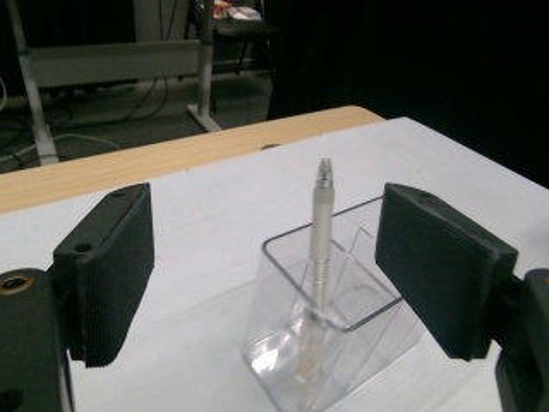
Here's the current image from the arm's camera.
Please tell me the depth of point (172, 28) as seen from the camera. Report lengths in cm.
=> 202.6 cm or so.
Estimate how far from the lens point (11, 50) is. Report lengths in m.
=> About 1.594 m from the camera.
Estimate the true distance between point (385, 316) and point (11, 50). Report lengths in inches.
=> I'd say 80.4 in.
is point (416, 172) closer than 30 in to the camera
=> Yes
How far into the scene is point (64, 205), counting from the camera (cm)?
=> About 32.9 cm from the camera.
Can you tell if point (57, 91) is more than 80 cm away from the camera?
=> Yes
